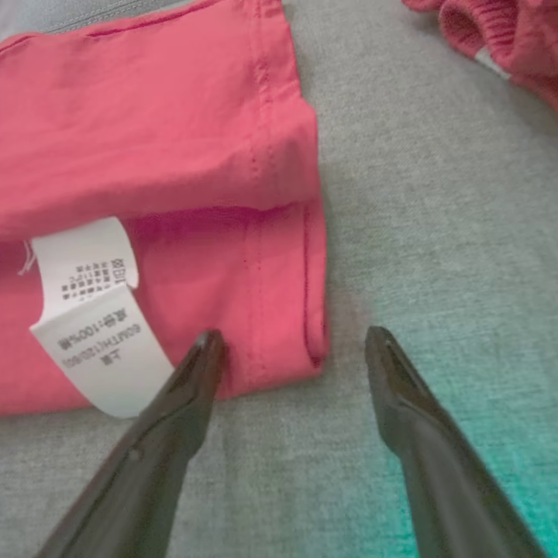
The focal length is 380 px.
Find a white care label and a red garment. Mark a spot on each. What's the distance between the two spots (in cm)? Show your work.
White care label: pixel (97, 349), depth ≈ 9.2 cm
Red garment: pixel (24, 139), depth ≈ 17.1 cm
Gap in the image plane ≈ 11.5 cm
Depth gap = 17.1 − 9.2 = 7.9 cm
Distance = √(gap in the image plane² + depth gap²) = √(11.5² + 7.9²) = 14.0 cm
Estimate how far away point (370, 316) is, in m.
0.103
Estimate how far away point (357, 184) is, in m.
0.124
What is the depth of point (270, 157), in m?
0.096
